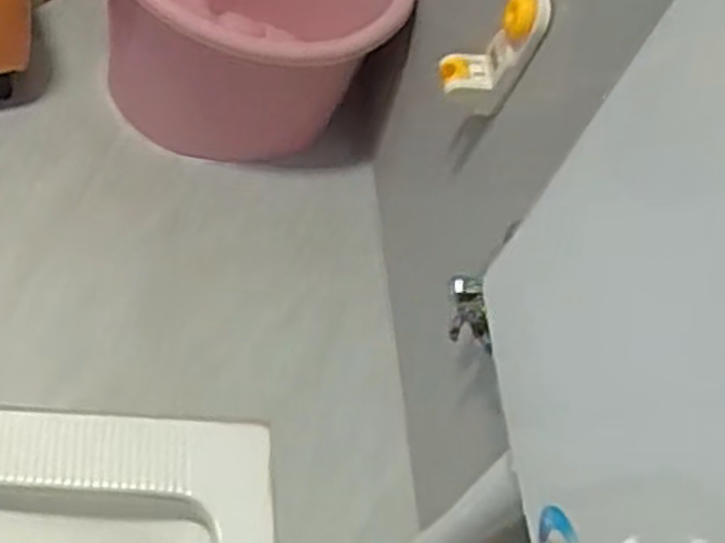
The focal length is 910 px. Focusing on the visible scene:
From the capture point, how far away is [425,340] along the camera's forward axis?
140.3cm

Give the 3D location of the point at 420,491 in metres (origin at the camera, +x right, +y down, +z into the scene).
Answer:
(0.071, 0.300, 1.300)

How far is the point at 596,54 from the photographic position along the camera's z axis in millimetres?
1115

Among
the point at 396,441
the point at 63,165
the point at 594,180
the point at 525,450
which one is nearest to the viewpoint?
the point at 594,180

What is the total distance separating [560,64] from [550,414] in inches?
17.10

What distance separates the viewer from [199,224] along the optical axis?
62.92 inches

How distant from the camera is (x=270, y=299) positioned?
155.4 centimetres

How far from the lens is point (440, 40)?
143.6 centimetres

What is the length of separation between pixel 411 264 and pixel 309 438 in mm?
311

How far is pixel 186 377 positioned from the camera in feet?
4.686

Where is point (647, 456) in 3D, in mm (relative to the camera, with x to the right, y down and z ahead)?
(325, 218, 1191)

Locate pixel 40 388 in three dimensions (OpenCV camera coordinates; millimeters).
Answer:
(-491, 180, 1334)

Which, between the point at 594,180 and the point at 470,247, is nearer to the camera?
the point at 594,180

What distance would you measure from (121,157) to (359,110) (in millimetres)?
432

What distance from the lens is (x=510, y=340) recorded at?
4.029 feet

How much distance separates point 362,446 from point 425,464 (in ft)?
0.414

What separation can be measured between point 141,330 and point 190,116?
38.7 cm

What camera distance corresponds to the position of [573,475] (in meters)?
1.245

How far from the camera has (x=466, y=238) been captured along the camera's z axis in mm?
1357

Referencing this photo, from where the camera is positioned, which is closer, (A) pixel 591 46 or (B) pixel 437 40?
(A) pixel 591 46

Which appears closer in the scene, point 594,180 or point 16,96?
point 594,180

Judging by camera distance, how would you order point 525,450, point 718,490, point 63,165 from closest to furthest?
point 718,490 < point 525,450 < point 63,165

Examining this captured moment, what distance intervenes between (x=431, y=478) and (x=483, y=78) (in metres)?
0.532
